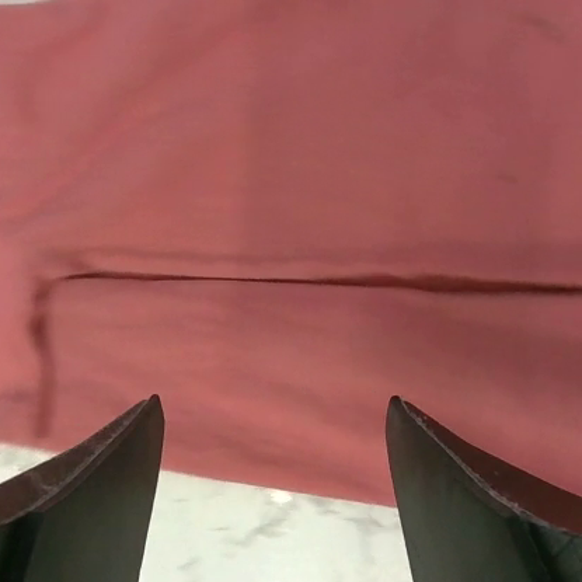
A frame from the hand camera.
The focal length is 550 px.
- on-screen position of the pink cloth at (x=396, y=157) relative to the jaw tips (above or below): above
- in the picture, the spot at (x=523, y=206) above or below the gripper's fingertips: above
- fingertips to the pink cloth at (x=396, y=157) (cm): 12.9
